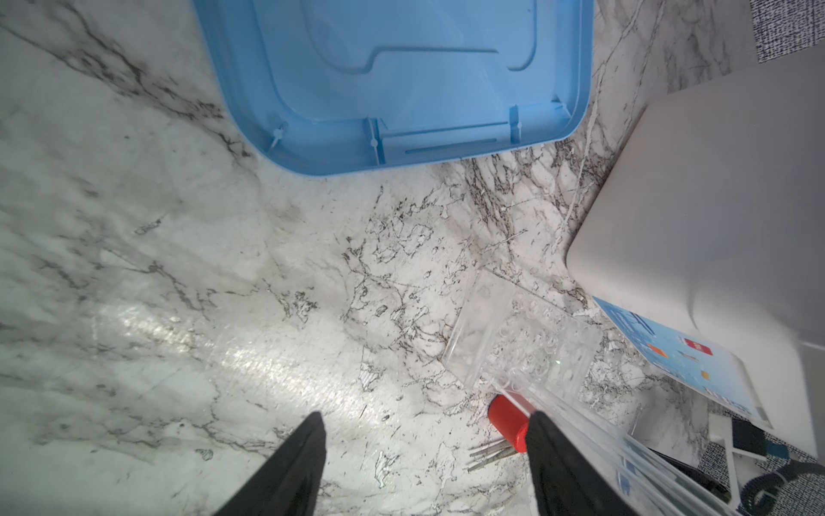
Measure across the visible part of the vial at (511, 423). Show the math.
Real size: about 2.6 cm
Endpoints: (501, 434), (523, 412)
Apparent size = sqrt((523 - 501)^2 + (434 - 412)^2) = 31 px
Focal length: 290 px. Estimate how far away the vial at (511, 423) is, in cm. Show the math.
Depth = focal length * real size / apparent size = 290 * 2.6 / 31 = 24.3 cm
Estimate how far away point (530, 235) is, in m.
0.25
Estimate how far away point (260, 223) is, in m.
0.15
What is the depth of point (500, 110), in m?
0.20
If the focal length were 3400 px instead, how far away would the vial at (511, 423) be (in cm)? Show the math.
Depth = focal length * real size / apparent size = 3400 * 2.6 / 31 = 285.2 cm
